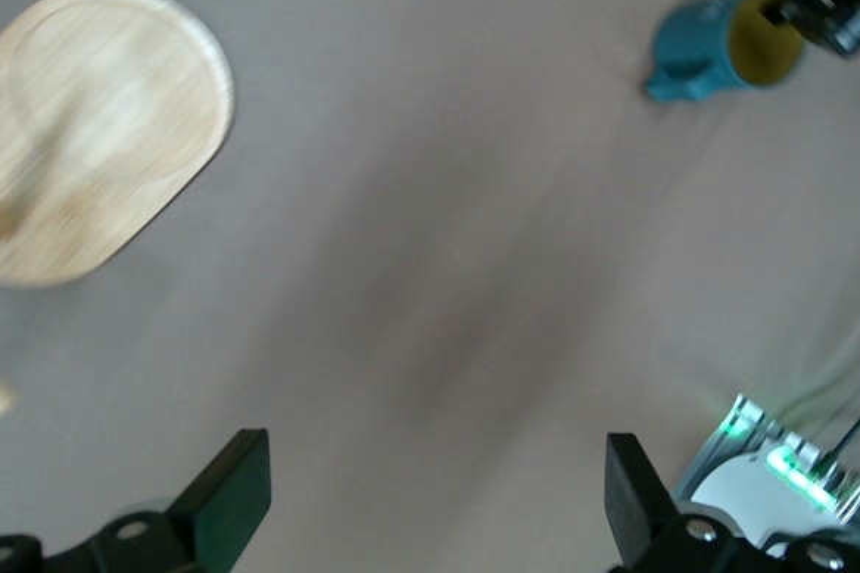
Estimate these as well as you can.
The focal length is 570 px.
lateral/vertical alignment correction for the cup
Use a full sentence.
Before approaching the cup, the arm must first move 0.192 m right and 0.176 m up.

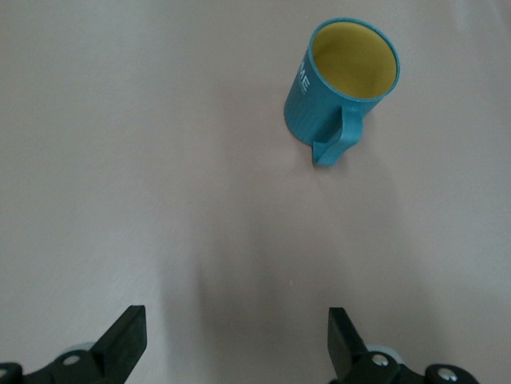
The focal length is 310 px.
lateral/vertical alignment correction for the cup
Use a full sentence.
Before approaching the cup, the arm must first move 0.100 m right and 0.174 m up.

